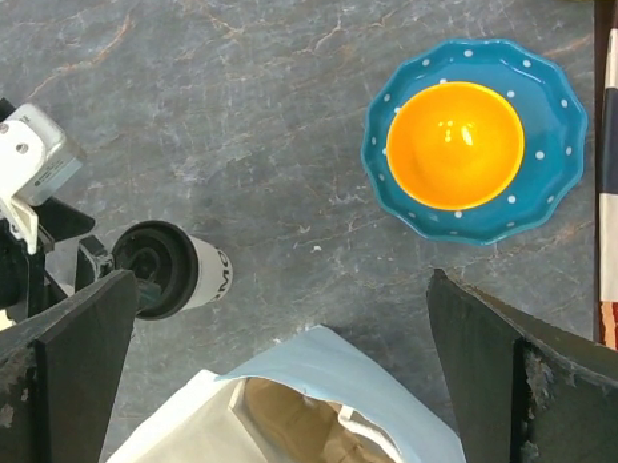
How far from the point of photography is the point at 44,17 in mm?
688

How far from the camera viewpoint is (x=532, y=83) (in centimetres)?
48.5

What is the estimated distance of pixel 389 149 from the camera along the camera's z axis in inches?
18.01

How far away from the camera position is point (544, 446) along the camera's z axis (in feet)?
0.288

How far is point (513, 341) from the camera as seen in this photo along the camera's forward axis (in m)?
0.098

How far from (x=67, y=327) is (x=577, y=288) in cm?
46.0

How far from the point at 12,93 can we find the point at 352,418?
2.199ft

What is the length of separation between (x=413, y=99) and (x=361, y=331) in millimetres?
225

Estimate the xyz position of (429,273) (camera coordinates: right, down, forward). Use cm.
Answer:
(11.4, 3.9, 50.2)

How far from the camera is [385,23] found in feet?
1.787

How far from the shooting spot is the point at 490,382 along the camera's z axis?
108 mm

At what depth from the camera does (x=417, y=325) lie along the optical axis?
0.500 metres

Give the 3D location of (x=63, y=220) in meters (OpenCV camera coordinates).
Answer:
(-0.194, -0.009, 0.402)

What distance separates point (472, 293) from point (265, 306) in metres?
0.436

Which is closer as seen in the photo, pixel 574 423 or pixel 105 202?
pixel 574 423

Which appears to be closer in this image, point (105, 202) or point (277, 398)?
point (277, 398)

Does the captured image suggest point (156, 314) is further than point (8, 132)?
Yes

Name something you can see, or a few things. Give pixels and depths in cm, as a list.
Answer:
- coffee (168, 269): 44.5 cm
